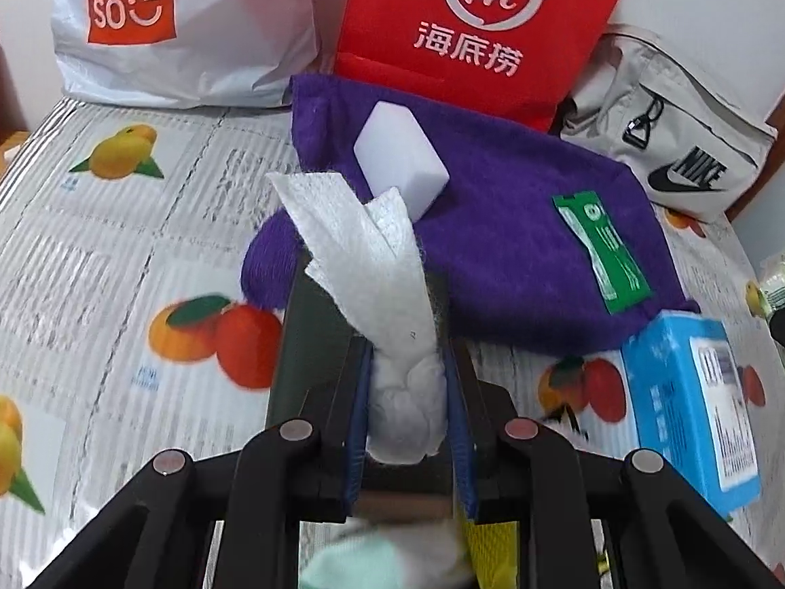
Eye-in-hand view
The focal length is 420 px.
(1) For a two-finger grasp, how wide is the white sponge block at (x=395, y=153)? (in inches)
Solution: around 2.1 in
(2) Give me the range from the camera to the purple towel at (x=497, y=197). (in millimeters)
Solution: around 357 mm
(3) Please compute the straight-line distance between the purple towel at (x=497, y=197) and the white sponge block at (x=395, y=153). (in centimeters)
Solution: around 11.8 cm
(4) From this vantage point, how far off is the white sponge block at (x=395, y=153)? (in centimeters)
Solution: around 28.0 cm
